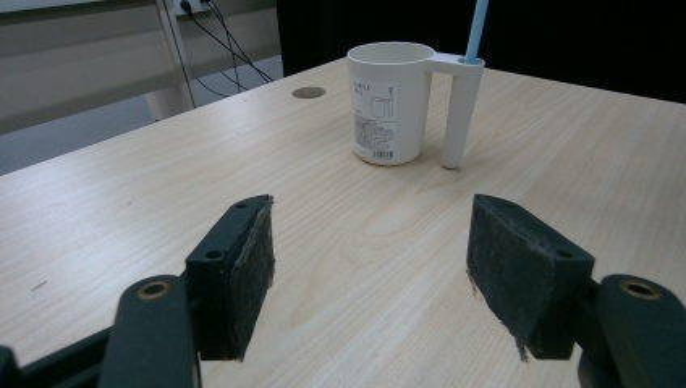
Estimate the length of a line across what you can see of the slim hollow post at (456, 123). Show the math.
True size ≈ 9.3 cm
Edge pixels: (446, 167), (470, 65)
Size in pixels = sqrt((470 - 446)^2 + (167 - 65)^2) = 105 px
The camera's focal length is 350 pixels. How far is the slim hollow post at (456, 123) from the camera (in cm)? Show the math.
Depth = focal length * true size / size in pixels = 350 * 9.3 / 105 = 31.0 cm
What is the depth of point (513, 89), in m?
0.48
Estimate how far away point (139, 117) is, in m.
2.01
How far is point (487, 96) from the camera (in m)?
0.47
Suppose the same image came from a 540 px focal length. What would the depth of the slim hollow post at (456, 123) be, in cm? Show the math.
Depth = focal length * true size / size in pixels = 540 * 9.3 / 105 = 47.8 cm
